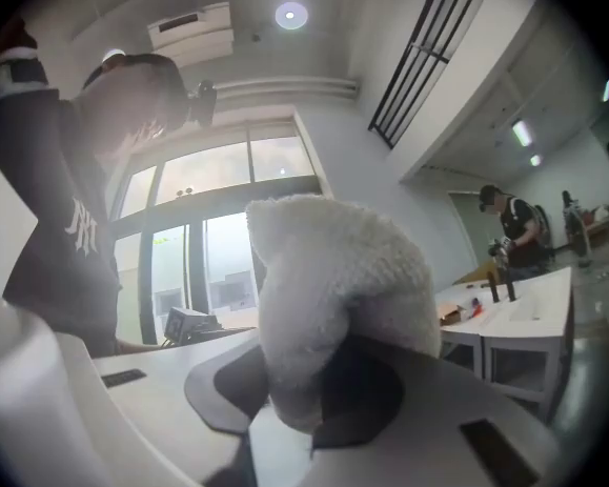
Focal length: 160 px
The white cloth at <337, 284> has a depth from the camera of 6.3 centimetres.
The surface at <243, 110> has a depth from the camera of 251.4 centimetres.
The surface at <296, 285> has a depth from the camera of 6.5 centimetres.
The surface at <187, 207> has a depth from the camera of 191.9 centimetres.
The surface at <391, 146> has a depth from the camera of 232.7 centimetres.
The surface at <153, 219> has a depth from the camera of 179.1 centimetres.
